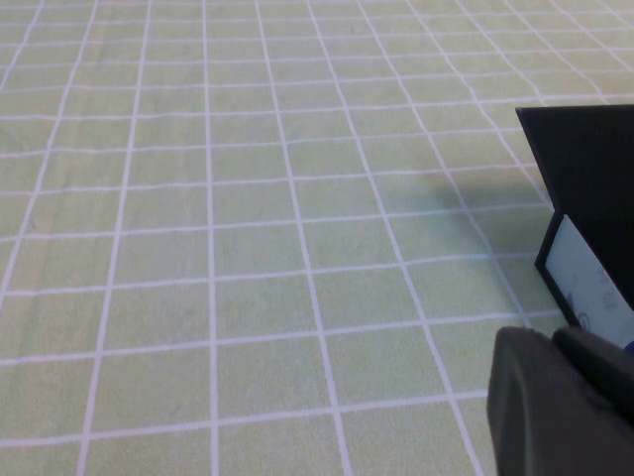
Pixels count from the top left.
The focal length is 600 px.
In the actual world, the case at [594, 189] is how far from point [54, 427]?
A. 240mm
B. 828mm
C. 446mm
A. 240mm
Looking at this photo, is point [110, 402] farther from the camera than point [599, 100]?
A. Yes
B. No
B. No
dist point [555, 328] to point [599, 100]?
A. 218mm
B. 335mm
A. 218mm
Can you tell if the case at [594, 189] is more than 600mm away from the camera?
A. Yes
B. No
B. No
